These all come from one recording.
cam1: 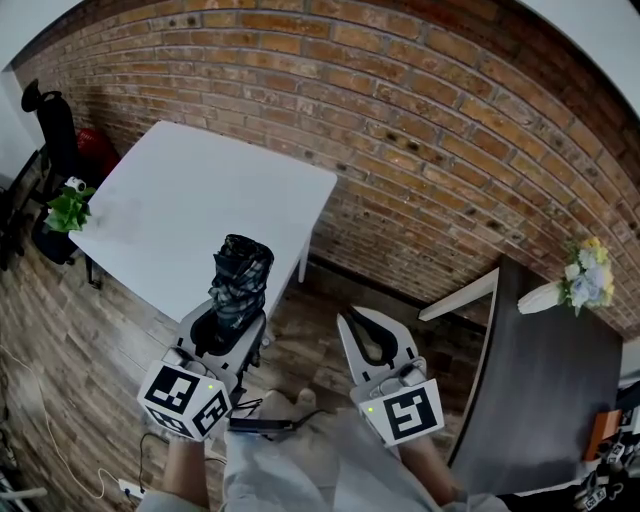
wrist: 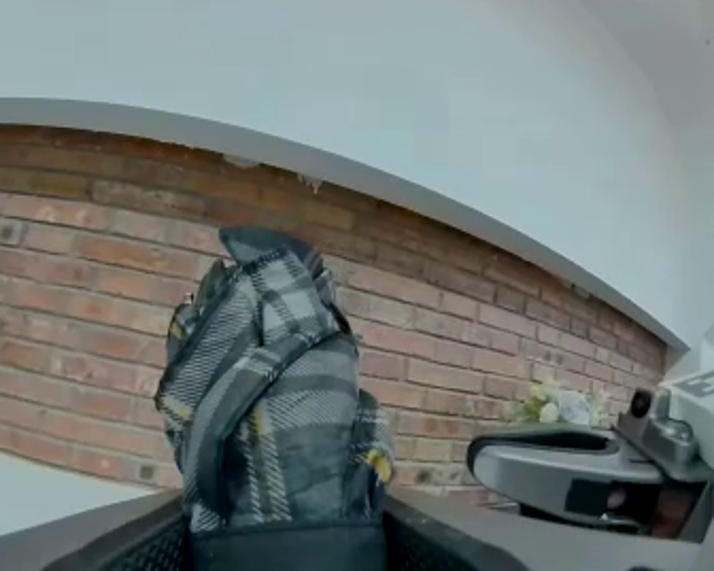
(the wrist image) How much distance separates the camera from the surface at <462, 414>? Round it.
31 in.
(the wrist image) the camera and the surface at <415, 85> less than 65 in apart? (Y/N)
Y.
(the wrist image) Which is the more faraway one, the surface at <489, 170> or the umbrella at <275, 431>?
The surface at <489, 170>.
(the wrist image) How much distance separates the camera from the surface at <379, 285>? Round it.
29 in.
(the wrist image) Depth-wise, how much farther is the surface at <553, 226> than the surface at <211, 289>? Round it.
28 in.
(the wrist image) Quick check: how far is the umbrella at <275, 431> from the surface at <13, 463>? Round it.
30 in.
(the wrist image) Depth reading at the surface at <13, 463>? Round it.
14 in.
